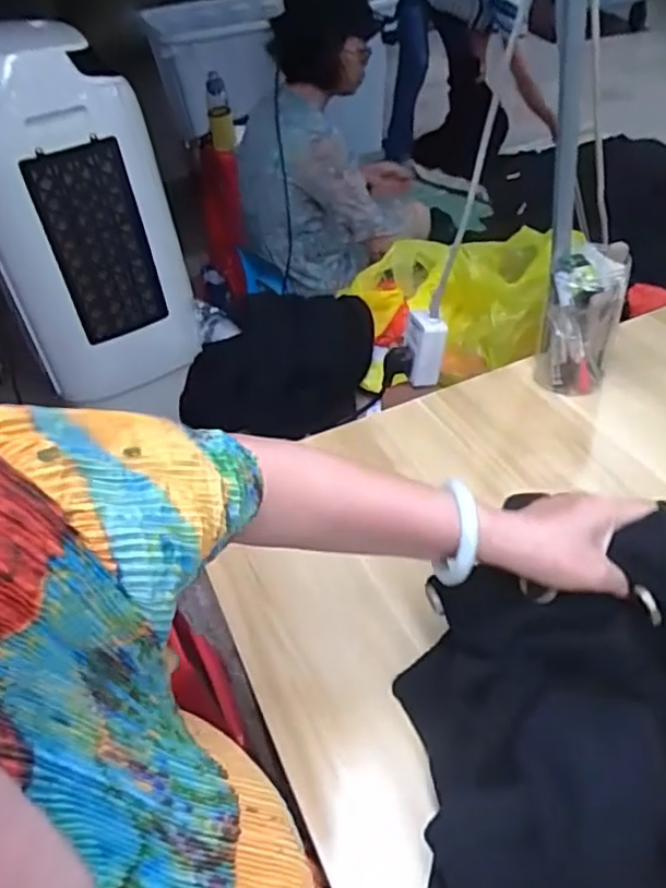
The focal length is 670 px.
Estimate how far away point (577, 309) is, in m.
0.729
